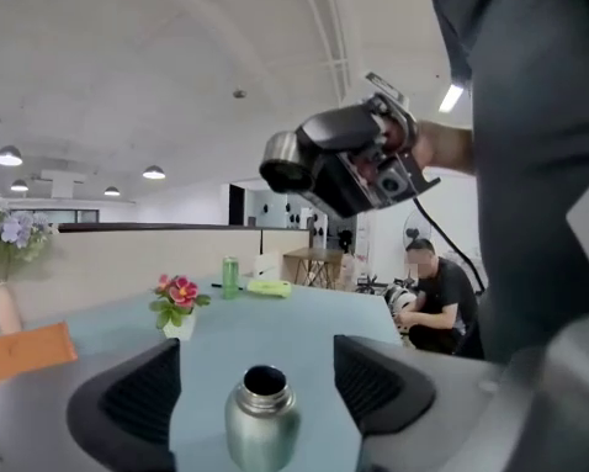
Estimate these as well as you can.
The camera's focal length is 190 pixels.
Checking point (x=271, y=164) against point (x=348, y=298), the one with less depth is point (x=271, y=164).
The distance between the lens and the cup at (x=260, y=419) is 10.3 cm.
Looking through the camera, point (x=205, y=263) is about 86.6 cm away.
